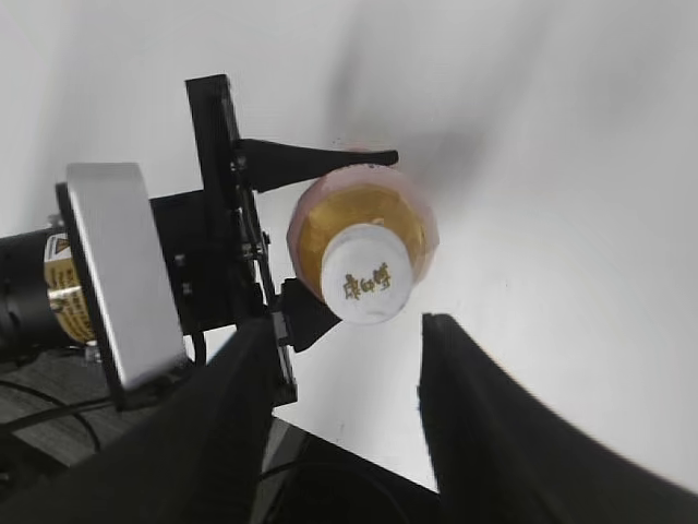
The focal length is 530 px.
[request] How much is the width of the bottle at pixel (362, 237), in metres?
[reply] For the bottle at pixel (362, 237), the width is 0.06 metres.
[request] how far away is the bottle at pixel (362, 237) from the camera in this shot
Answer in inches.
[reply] Along the camera's viewing axis, the bottle at pixel (362, 237) is 7 inches out.
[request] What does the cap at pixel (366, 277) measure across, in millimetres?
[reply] The width across the cap at pixel (366, 277) works out to 31 millimetres.
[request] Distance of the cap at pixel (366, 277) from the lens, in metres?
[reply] Seen from the camera, the cap at pixel (366, 277) lies at a depth of 0.18 metres.
